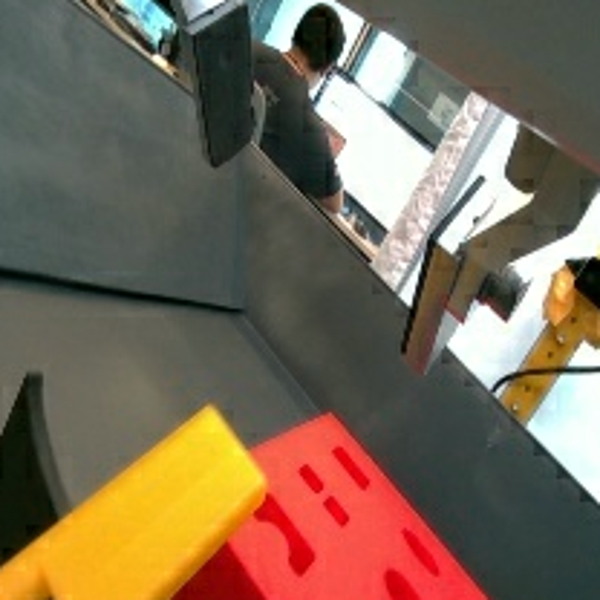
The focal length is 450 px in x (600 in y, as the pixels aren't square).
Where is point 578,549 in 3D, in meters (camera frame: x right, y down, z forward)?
(0.289, 0.194, 0.460)

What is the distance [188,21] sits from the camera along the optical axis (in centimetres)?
13.8

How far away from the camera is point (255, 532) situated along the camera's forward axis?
245 millimetres

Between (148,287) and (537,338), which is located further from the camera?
(537,338)

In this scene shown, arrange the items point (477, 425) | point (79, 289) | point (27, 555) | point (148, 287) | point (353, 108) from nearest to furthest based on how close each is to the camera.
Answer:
point (27, 555) → point (79, 289) → point (148, 287) → point (477, 425) → point (353, 108)

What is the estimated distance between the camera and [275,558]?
24.1 cm

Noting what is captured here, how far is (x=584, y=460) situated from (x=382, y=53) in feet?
9.413

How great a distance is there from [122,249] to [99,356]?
11.5cm

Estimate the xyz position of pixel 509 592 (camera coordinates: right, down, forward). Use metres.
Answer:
(0.222, 0.233, 0.470)

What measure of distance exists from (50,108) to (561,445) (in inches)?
24.60

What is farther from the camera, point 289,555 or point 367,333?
point 367,333

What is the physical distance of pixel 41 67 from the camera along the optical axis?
1.267ft

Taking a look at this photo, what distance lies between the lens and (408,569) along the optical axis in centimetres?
32.7

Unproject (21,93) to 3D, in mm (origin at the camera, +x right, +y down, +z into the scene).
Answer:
(-227, -127, 365)

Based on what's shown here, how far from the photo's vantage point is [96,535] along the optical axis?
0.496 feet

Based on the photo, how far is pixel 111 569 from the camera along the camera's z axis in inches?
5.74

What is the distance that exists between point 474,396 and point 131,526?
451 millimetres

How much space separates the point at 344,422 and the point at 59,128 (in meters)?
0.386

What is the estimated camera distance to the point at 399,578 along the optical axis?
0.317 meters

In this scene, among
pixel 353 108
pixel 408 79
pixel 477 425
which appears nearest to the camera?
pixel 477 425

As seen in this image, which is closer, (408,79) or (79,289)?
(79,289)

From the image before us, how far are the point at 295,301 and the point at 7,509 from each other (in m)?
0.450

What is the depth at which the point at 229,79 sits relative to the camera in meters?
0.151
